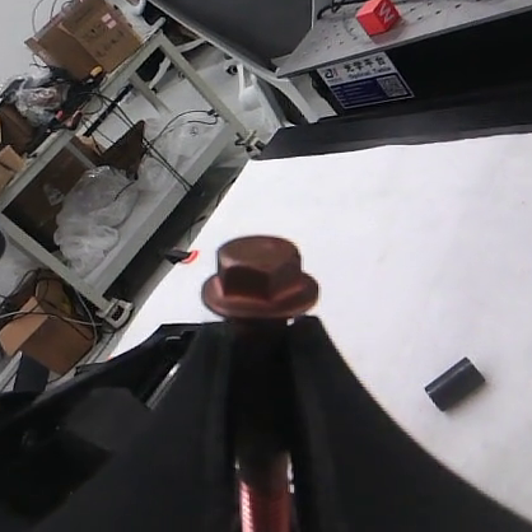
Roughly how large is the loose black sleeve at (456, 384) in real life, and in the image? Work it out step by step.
Actual span ≈ 3.5 cm
Edges: (433, 403), (477, 369)
Apparent span = √((477 - 433)² + (403 - 369)²) = 56 px
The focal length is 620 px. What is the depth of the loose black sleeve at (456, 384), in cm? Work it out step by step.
Distance = focal length × actual span / apparent span = 620 × 3.5 / 56 = 38.8 cm
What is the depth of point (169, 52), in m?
2.720
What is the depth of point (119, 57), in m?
2.565
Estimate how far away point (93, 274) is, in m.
2.732
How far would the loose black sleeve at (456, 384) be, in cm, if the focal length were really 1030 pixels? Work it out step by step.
Distance = focal length × actual span / apparent span = 1030 × 3.5 / 56 = 64.4 cm
